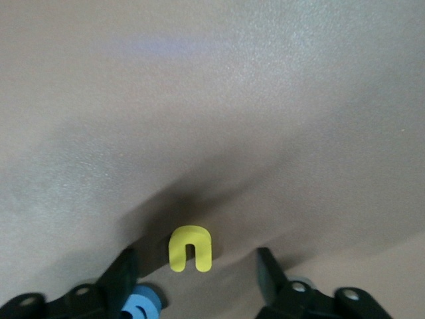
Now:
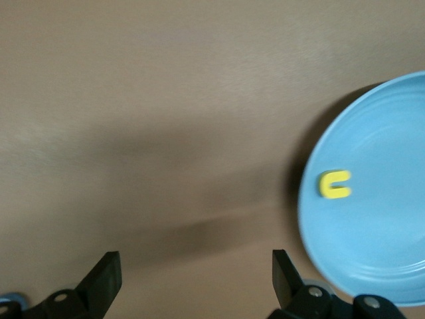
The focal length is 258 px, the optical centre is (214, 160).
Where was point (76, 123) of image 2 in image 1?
out of view
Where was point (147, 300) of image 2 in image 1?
[342, 248]
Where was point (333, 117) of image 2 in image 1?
out of view
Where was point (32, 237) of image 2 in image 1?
[141, 190]
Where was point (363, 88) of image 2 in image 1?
out of view
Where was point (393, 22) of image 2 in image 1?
out of view
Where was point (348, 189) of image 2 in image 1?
out of view
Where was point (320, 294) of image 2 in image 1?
on the gripper
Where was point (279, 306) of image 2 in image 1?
on the gripper
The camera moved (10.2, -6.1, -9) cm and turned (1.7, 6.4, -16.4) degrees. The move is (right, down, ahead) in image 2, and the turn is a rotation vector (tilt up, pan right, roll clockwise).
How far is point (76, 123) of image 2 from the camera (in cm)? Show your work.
Same point in image 1: out of view, so can't triangulate
Depth by eye ≈ 20.7 cm
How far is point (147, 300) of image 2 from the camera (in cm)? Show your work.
Same point in image 1: (342, 248)
Lens distortion: small
Without the rotation = (342, 248) rotated by (-1.7, -6.4, 16.4) degrees = (280, 280)
Parallax in x = 280 - 147 = 133 px
Pixels from centre = 280 - 214 = 66 px
Depth = (focal length · move right - pixels from centre · move ahead) / parallax = (258 · 10.2 - 66 · (-9)) / 133 = (2631.6 - (-594)) / 133 = 3225.6 / 133 = 24.3 cm
